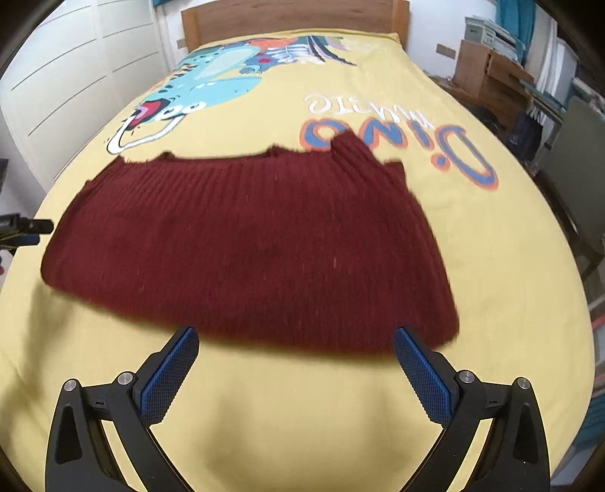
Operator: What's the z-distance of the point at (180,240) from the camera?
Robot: Approximately 8.4 in
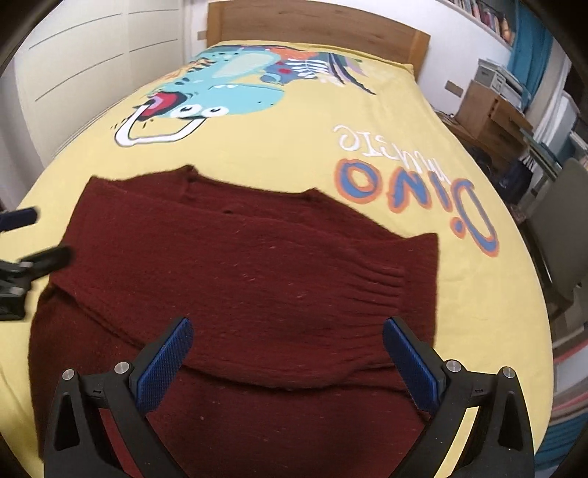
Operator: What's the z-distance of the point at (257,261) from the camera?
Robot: Approximately 8.6 in
